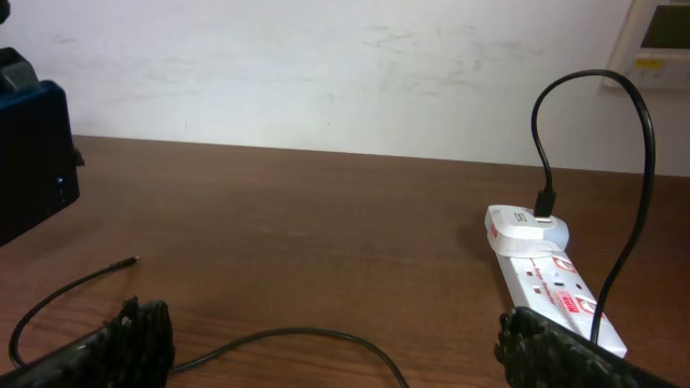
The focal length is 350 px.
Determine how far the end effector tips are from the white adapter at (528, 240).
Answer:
12 inches
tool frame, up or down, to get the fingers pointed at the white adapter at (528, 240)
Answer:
down
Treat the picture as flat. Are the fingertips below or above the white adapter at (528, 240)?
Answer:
below
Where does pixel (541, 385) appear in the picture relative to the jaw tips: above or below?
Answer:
below
